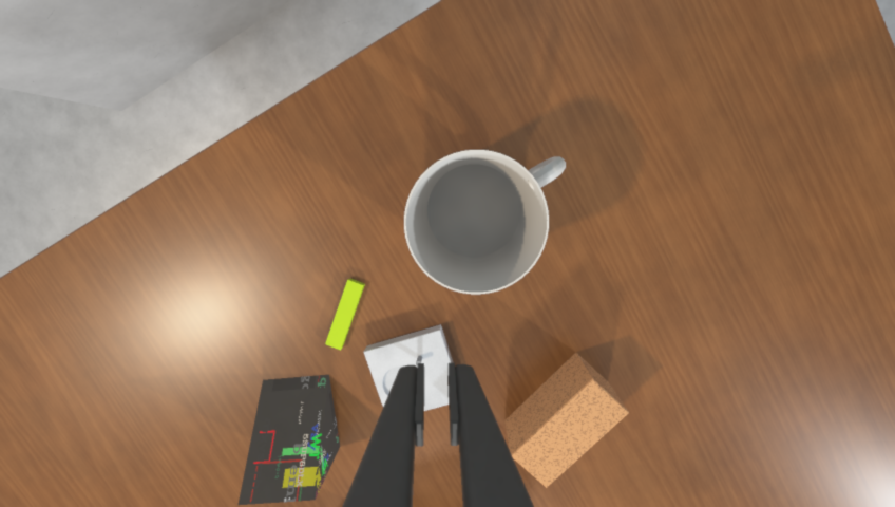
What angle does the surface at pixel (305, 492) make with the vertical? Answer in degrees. Approximately 45°
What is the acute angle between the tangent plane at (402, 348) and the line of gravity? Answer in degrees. Approximately 89°
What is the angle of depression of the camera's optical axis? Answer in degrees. Approximately 80°
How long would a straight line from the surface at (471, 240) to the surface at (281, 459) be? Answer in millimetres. Approximately 233 millimeters
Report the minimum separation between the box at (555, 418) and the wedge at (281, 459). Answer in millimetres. Approximately 150 millimeters
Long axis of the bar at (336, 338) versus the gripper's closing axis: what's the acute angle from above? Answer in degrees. Approximately 69°
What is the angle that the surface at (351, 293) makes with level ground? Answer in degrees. Approximately 0°
